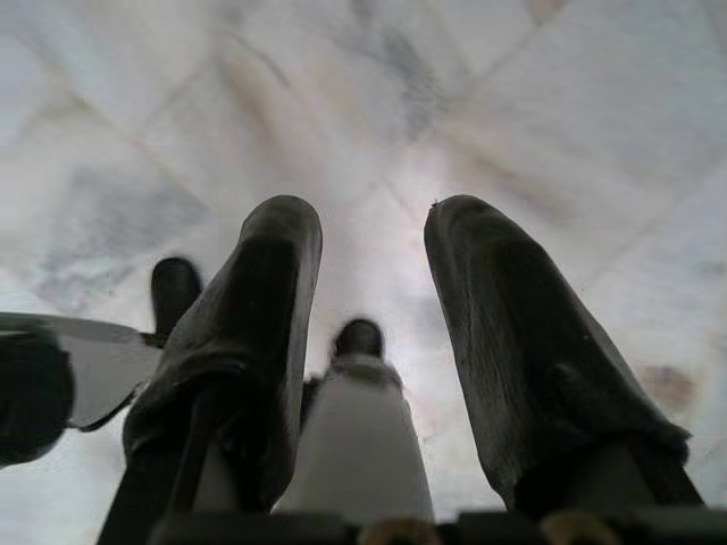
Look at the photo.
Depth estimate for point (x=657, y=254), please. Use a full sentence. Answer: In this image, the depth of point (x=657, y=254) is roughly 67.0 cm.
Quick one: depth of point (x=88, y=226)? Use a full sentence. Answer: Along the camera's viewing axis, point (x=88, y=226) is 64.0 cm out.
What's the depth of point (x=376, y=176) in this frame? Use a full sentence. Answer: Looking through the camera, point (x=376, y=176) is about 64.9 cm away.
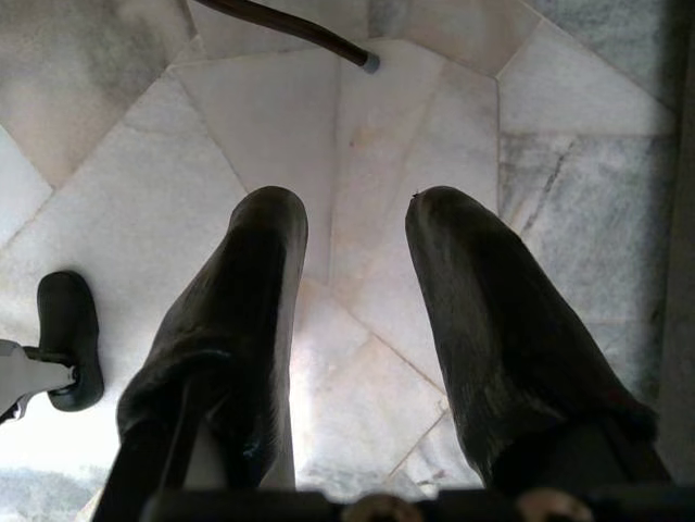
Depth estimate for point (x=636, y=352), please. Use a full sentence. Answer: In this image, the depth of point (x=636, y=352) is roughly 71.0 cm.
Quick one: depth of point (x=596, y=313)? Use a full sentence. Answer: Along the camera's viewing axis, point (x=596, y=313) is 70.0 cm out.
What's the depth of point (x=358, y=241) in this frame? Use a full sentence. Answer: Looking through the camera, point (x=358, y=241) is about 65.8 cm away.
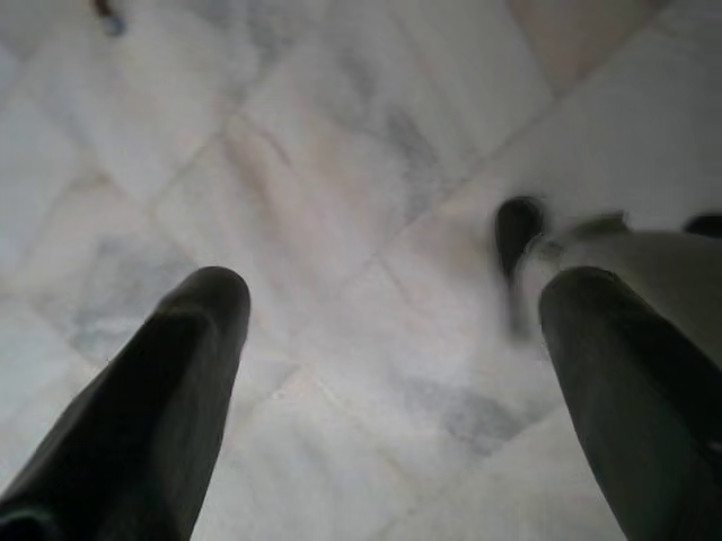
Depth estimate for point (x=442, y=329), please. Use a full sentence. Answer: In this image, the depth of point (x=442, y=329) is roughly 63.6 cm.
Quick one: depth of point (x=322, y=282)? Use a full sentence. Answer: Along the camera's viewing axis, point (x=322, y=282) is 65.0 cm out.
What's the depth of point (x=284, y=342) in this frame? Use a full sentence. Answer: Looking through the camera, point (x=284, y=342) is about 66.9 cm away.
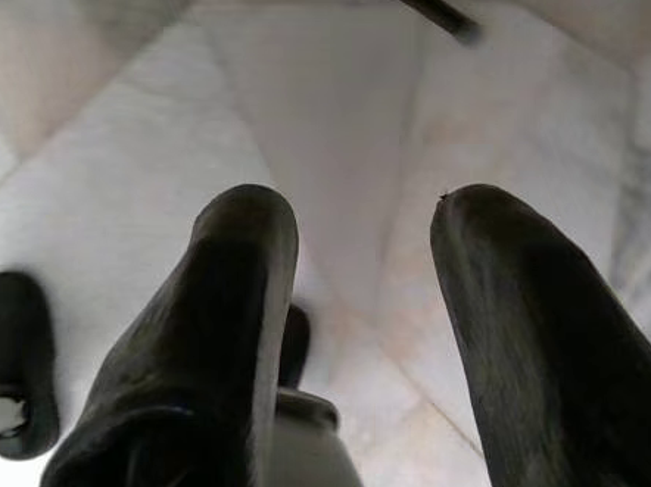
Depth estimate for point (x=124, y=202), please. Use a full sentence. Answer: In this image, the depth of point (x=124, y=202) is roughly 64.3 cm.
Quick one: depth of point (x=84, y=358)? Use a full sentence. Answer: Along the camera's viewing axis, point (x=84, y=358) is 64.3 cm out.
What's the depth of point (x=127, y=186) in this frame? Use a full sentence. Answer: Looking through the camera, point (x=127, y=186) is about 64.3 cm away.
